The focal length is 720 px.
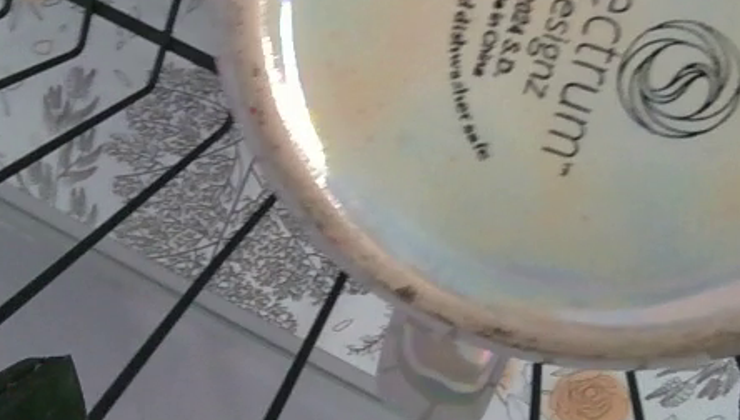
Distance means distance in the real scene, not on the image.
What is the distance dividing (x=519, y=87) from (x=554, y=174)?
10 mm

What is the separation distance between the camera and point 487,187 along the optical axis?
8.0 cm

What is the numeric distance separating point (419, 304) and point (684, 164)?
3.3 cm

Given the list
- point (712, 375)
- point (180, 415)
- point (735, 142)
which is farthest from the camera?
point (180, 415)

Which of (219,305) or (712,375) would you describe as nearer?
(712,375)

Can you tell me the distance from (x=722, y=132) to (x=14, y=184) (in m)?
0.274

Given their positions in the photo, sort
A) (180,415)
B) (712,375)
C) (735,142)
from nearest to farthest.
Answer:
(735,142) < (712,375) < (180,415)

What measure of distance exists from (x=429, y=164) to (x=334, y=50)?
0.053ft

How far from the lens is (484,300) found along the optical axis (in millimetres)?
83

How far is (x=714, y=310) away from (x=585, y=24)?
0.034 m

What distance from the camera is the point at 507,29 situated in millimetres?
72

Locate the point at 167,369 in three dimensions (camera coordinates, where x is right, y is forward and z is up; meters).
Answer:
(-0.077, 0.287, -0.060)

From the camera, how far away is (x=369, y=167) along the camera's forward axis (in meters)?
0.082

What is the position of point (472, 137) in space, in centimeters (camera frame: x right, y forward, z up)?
(1.1, 7.8, 0.8)

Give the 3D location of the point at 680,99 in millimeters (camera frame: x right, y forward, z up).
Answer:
(32, 71, 11)

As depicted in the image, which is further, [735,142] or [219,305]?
[219,305]

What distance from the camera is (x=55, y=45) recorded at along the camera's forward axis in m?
0.250

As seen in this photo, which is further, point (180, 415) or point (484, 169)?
point (180, 415)

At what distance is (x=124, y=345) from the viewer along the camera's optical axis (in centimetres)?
28.5

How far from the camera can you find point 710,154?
0.073m

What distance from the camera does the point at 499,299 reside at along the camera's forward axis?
83mm

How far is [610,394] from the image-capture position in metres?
0.256
